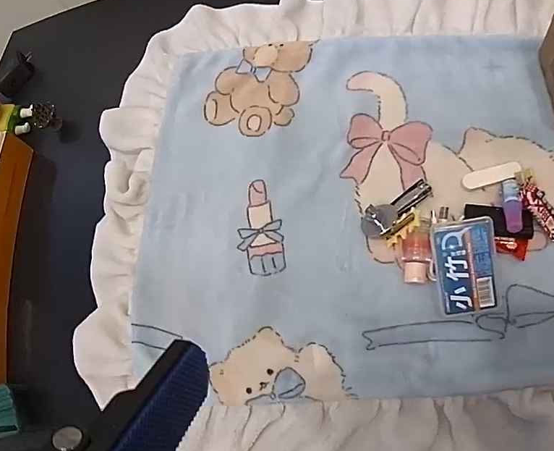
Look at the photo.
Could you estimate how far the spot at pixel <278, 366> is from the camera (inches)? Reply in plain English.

From where the picture was taken, the spot at pixel <278, 366> is about 16.1in away.

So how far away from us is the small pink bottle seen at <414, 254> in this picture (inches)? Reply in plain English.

The range from the camera to the small pink bottle seen at <414, 254> is 15.3in.

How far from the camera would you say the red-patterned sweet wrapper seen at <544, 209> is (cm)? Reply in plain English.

The range from the camera to the red-patterned sweet wrapper seen at <544, 209> is 36.4cm.

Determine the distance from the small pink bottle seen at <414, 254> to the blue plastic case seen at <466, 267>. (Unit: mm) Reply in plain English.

The direct distance between the small pink bottle seen at <414, 254> and the blue plastic case seen at <466, 267> works out to 52mm.

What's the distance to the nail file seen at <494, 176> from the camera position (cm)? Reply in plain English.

From the viewpoint of this photo, the nail file seen at <494, 176> is 39.7cm away.

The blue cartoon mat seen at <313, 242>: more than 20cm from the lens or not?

Yes.

